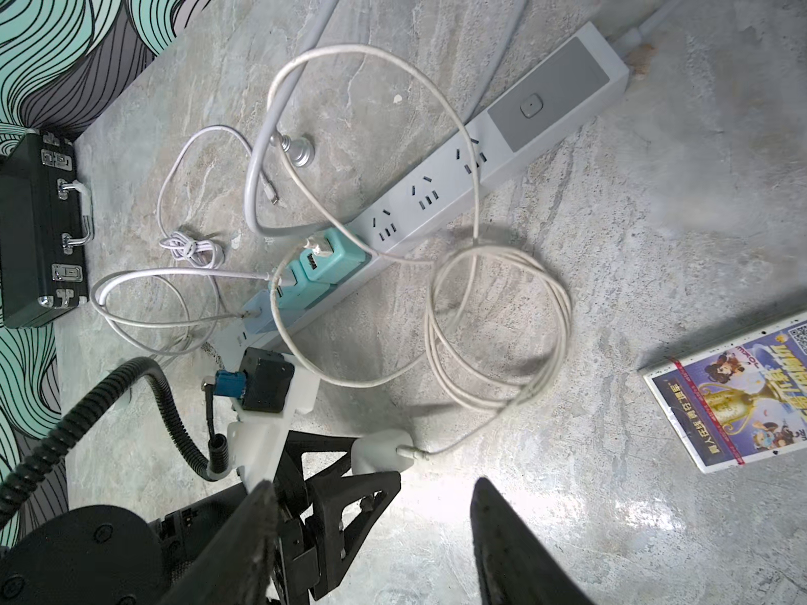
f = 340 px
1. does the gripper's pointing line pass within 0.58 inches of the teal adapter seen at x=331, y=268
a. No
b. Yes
a
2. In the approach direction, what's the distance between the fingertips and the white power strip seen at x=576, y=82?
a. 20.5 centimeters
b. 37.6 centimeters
a
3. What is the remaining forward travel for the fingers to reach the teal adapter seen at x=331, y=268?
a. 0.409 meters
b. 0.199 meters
b
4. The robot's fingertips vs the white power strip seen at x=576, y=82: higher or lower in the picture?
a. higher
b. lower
b
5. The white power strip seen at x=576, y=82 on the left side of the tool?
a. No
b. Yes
a
